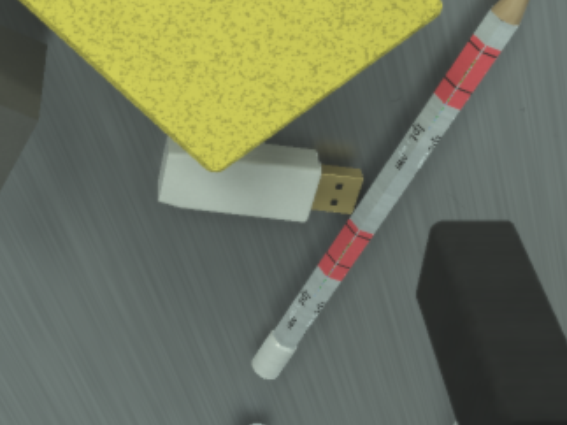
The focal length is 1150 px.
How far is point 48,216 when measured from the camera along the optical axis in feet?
1.019

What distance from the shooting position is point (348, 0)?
0.237 m

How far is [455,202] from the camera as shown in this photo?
1.057 feet

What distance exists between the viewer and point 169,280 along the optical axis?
0.329 meters

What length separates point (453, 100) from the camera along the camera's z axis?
29.1 cm

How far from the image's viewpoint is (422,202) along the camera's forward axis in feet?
1.053

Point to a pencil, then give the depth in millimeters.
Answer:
(397, 174), 304 millimeters

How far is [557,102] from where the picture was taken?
30.5cm

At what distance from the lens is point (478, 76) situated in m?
0.288

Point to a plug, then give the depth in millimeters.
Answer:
(258, 183), 298 millimeters
